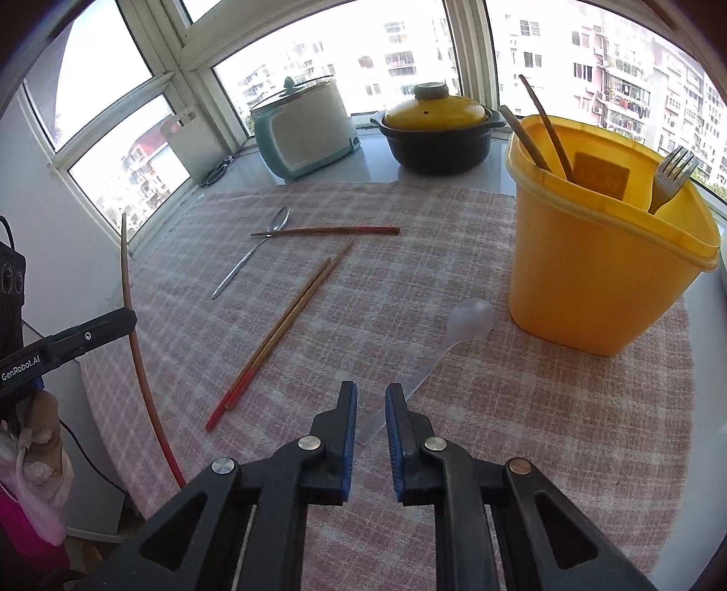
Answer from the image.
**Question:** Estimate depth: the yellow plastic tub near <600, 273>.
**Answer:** 0.106 meters.

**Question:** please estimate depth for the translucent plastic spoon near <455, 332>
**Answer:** 0.218 meters.

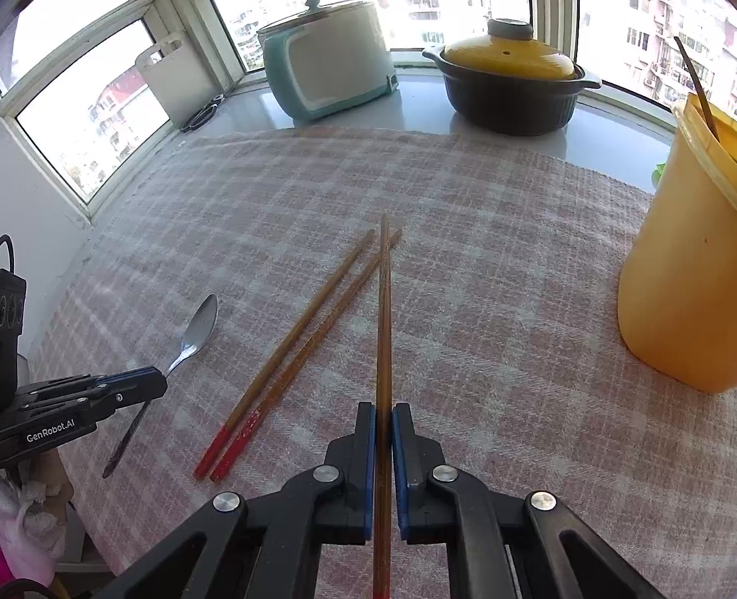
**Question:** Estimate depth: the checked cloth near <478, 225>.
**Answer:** 0.225 meters.

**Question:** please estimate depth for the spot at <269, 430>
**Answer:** 0.181 meters.

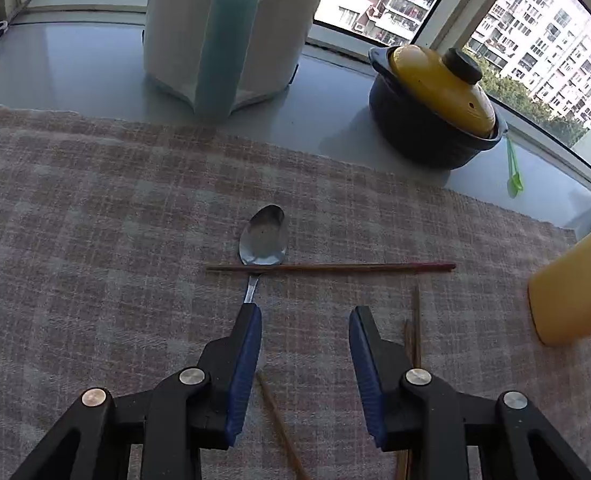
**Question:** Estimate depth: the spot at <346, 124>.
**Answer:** 0.346 meters.

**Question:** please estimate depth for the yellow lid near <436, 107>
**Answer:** 0.284 meters.

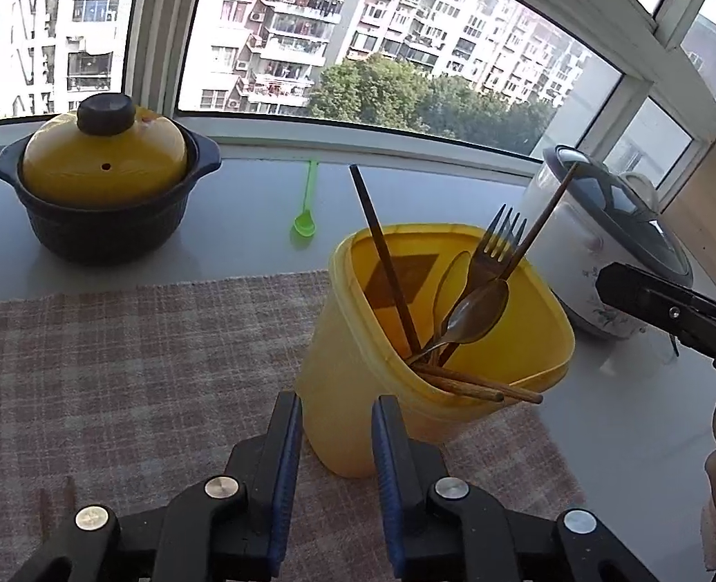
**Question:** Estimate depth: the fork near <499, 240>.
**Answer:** 0.274 meters.

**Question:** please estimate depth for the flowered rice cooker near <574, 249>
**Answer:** 0.440 meters.

